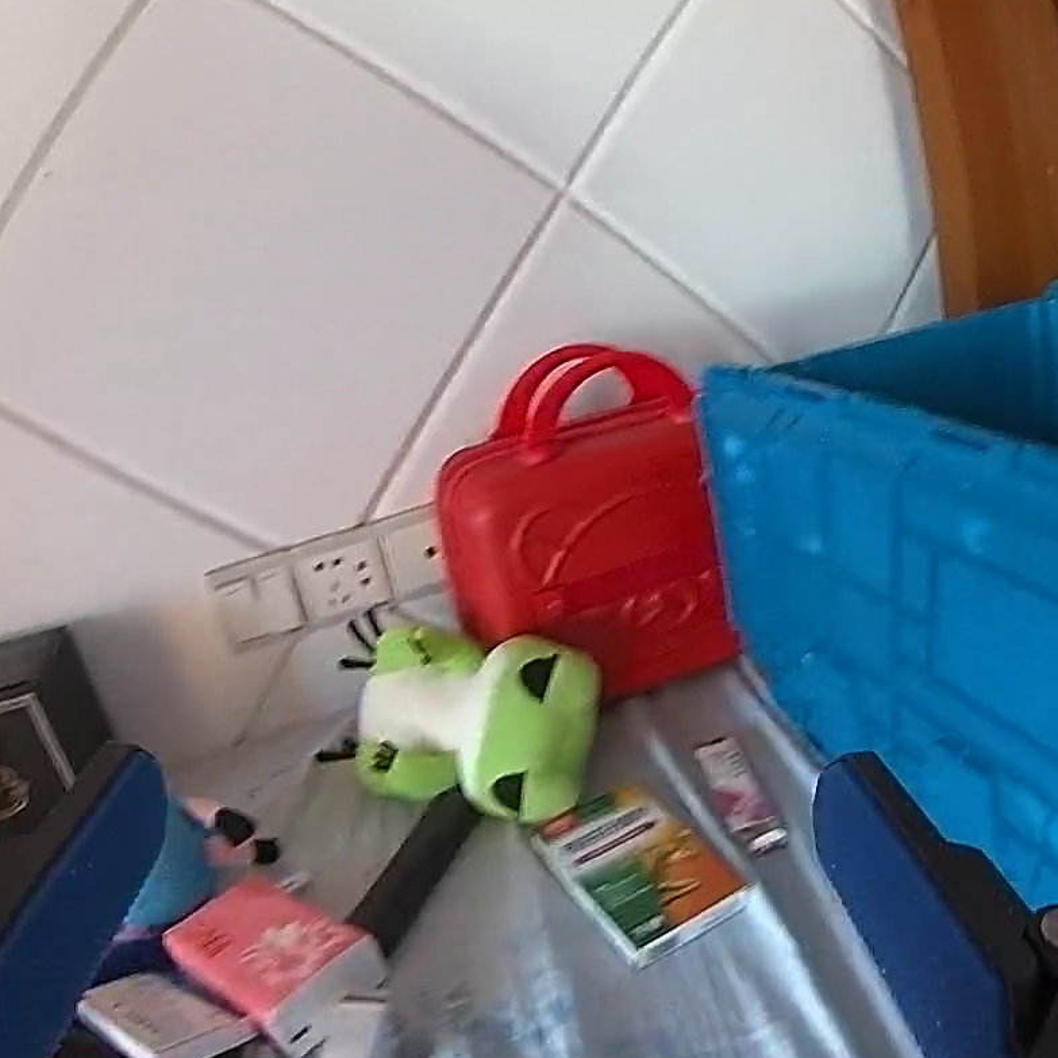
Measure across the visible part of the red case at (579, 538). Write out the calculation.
Actual size ≈ 29.5 cm
Opposite edges: (544, 356), (610, 697)
Size in pixels = √((610 − 544)² + (697 − 356)²) = 347 px
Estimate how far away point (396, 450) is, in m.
0.755
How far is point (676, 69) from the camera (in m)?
0.728
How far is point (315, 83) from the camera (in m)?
0.641
